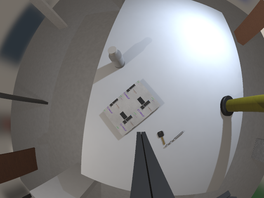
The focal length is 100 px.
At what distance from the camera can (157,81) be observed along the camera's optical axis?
38.0 cm

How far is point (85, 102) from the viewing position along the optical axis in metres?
1.42

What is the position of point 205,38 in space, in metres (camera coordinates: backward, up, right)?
(-0.373, 0.311, 0.380)

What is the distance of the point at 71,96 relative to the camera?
1471 mm

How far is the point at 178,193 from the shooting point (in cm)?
30.3

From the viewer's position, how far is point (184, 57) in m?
0.38

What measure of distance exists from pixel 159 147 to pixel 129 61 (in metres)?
0.36

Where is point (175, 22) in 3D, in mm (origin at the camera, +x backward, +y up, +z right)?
(-404, 398, 229)

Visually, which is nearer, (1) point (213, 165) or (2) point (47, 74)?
(1) point (213, 165)

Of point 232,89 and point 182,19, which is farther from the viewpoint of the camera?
point 182,19

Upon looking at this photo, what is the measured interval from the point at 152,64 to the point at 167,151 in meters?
0.35

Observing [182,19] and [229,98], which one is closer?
[229,98]

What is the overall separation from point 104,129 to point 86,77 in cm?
131.7

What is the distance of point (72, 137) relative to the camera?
1.39m

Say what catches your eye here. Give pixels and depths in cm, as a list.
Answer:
- bottle [116, 57]: 32.6 cm
- book [131, 108]: 36.7 cm
- key [161, 135]: 35.1 cm

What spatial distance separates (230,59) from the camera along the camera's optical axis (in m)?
0.34

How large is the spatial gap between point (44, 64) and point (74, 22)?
124.7 cm

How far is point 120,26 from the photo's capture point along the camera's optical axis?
43.9 cm
